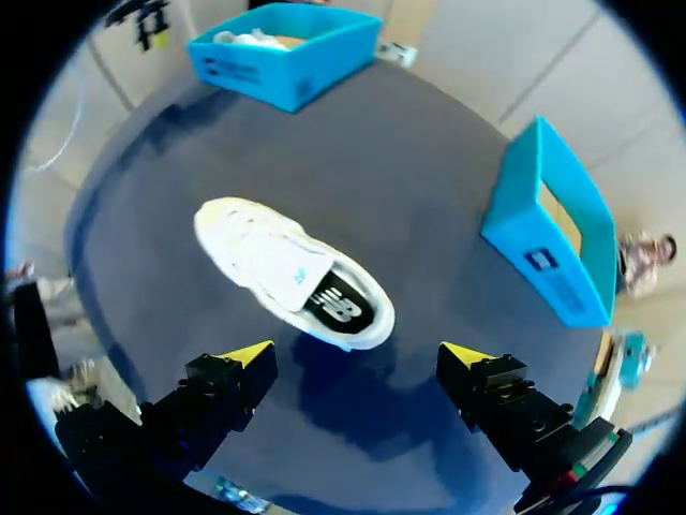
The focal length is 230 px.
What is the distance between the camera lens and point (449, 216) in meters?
0.354

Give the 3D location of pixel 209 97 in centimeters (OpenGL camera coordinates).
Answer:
(-34.9, 39.2, -33.3)

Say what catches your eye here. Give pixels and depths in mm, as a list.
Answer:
- black insole [333,304]: 258 mm
- sneaker [281,270]: 206 mm

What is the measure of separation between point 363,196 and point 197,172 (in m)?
0.302

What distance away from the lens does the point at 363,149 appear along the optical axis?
0.352 meters

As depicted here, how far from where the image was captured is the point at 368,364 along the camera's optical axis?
0.967 ft

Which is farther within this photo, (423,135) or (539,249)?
(423,135)

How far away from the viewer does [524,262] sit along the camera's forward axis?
0.326m

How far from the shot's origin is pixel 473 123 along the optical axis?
1.368ft

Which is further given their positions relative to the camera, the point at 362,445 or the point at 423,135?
the point at 423,135

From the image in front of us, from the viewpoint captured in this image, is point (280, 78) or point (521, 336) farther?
point (521, 336)

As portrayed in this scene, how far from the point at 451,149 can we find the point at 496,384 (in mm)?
445

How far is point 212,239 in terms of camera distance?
0.223 metres

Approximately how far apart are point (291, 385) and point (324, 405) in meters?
0.055

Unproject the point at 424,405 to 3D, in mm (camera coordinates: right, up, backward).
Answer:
(105, -221, -293)

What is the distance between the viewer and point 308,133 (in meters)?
0.344

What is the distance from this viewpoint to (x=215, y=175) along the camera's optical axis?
0.307 m

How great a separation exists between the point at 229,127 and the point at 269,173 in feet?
0.525
